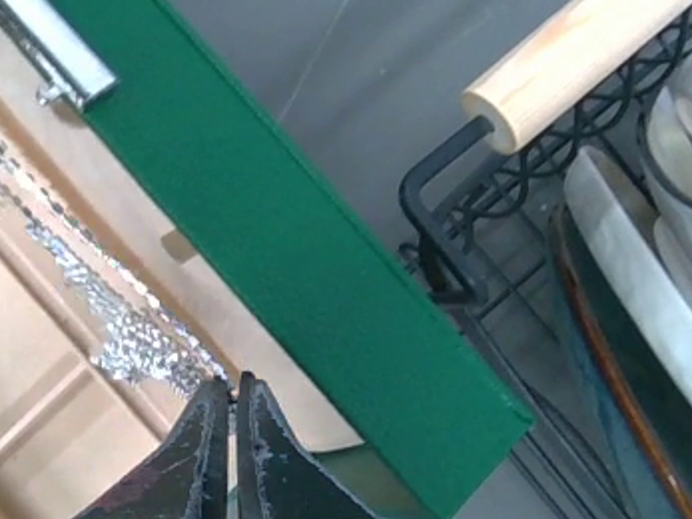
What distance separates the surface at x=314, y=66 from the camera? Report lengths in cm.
It's about 37.5 cm away.

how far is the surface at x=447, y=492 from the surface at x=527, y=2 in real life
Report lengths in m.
That's roughly 0.309 m.

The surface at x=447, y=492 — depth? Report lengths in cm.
About 14.5 cm from the camera.

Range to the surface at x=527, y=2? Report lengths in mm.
Approximately 396 mm.

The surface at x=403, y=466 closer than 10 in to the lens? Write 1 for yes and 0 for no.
1

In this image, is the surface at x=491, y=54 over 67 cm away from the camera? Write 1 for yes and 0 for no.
0

